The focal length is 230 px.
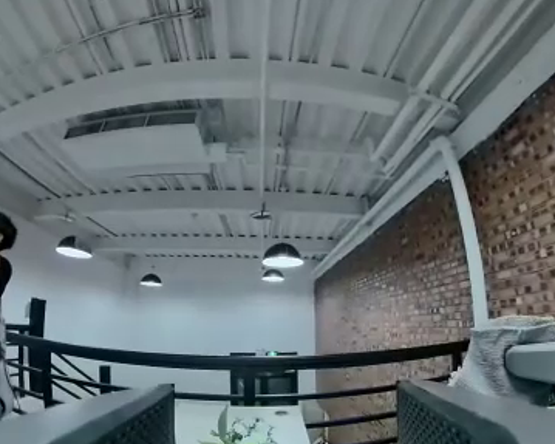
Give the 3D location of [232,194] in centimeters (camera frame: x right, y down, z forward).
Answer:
(-64.9, -41.2, 343.5)

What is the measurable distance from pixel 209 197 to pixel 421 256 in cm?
282.8

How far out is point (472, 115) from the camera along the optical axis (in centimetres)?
152.4

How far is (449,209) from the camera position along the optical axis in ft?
5.735

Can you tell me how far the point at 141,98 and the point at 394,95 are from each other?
1895mm

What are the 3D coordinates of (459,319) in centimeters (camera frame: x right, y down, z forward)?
(143.6, 70.3, 141.4)

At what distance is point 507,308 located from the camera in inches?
40.37

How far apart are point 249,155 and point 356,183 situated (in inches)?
64.61

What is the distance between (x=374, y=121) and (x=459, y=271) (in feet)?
5.183

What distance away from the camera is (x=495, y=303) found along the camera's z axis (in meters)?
1.130

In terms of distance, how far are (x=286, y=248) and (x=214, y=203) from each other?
4.288ft

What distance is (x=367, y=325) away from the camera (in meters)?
3.036

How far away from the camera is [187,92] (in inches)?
63.91

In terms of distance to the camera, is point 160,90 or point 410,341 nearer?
point 160,90

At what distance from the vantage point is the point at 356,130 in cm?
232.0

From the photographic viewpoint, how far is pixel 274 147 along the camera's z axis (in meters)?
2.310

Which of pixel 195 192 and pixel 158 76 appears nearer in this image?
pixel 158 76

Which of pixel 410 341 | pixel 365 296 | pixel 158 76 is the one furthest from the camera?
pixel 365 296

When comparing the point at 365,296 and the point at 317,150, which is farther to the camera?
the point at 365,296

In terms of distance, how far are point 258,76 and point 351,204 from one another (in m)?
2.407

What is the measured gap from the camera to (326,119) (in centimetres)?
224.6

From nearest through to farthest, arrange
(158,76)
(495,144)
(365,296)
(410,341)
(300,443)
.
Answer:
1. (300,443)
2. (495,144)
3. (158,76)
4. (410,341)
5. (365,296)

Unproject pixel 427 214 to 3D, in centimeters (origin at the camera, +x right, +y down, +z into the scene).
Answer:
(144.4, -12.5, 204.7)
